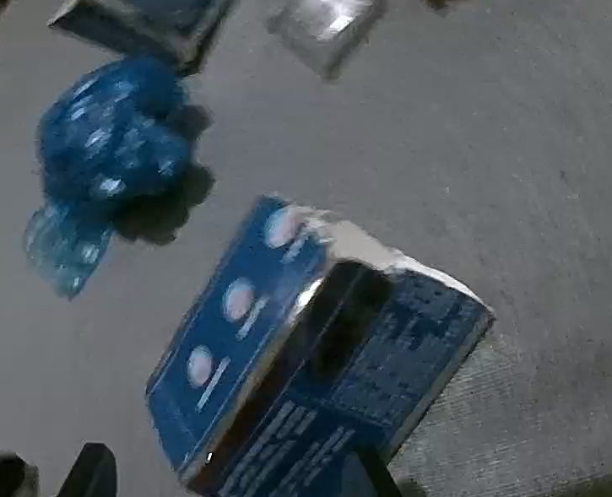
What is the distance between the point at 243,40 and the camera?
0.25 m

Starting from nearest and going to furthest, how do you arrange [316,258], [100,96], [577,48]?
[316,258]
[577,48]
[100,96]

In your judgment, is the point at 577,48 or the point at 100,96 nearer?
the point at 577,48

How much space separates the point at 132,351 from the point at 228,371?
4.85 inches

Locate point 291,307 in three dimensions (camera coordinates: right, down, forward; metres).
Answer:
(-0.004, 0.015, 0.133)

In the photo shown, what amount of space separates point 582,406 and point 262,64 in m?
0.20

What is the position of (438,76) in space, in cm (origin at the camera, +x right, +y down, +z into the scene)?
(5.1, -6.6, 18.5)

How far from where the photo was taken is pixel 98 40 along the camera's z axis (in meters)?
0.25

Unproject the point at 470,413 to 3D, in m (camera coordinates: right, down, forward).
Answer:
(0.053, 0.050, 0.151)

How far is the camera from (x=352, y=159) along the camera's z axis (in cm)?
19.9

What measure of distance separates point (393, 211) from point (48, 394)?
236 millimetres

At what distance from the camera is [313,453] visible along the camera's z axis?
5.76 inches

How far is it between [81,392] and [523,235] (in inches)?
9.34

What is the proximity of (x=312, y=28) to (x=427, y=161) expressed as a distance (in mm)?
94

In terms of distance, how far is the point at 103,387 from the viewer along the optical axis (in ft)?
0.82

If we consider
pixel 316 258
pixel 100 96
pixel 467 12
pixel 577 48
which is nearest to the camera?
pixel 316 258

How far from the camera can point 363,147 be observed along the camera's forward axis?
0.20m

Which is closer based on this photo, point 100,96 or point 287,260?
point 287,260

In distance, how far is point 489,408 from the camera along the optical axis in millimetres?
148

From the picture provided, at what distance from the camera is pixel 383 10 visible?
0.21 meters

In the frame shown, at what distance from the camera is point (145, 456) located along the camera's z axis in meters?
0.22

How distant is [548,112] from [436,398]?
0.10 m

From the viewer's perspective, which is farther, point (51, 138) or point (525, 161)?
point (51, 138)
